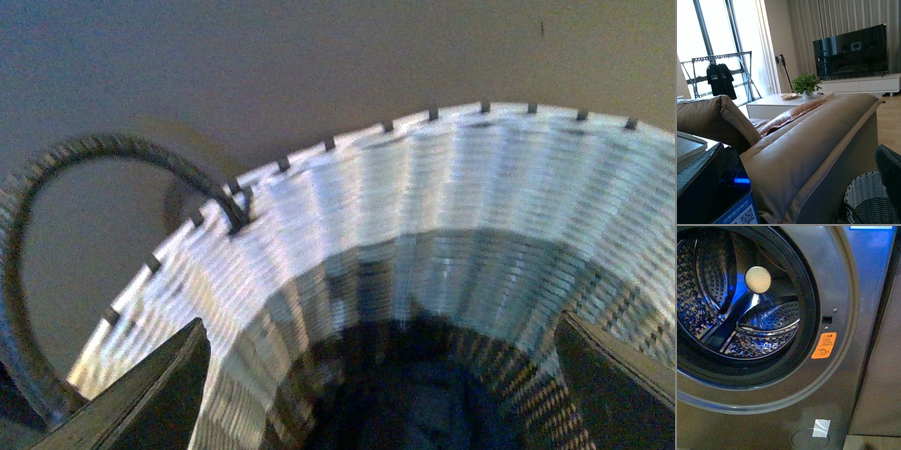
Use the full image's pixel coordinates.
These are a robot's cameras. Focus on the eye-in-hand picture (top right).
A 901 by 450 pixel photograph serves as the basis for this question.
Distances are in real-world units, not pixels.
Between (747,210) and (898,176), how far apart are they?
331 mm

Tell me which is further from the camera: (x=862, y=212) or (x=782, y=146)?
(x=862, y=212)

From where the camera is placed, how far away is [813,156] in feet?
1.972

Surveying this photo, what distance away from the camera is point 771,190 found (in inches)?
17.89

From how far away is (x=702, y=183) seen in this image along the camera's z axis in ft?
0.245

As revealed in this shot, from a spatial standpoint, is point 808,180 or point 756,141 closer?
point 808,180

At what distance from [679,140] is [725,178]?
17.2 centimetres

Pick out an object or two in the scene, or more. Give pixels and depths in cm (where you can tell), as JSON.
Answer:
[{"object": "blue light", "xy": [742, 180]}, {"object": "drying rack", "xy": [714, 58]}, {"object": "TV", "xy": [850, 51]}, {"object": "beige sofa", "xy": [808, 140], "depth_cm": 64.7}]

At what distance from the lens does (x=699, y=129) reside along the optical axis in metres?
0.699

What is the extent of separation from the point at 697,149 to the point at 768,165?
0.762 feet

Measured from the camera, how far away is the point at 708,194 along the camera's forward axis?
81mm

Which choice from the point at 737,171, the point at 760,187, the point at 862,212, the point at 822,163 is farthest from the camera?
the point at 862,212

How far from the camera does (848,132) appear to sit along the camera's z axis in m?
0.818

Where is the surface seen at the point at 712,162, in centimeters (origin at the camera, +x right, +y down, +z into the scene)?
(-3.5, 2.3, 8.2)

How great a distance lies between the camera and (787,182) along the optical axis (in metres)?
0.492

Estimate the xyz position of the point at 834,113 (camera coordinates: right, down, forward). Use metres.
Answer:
(0.205, 0.006, 0.854)

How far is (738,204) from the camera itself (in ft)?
1.074

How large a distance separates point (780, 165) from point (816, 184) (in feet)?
0.398
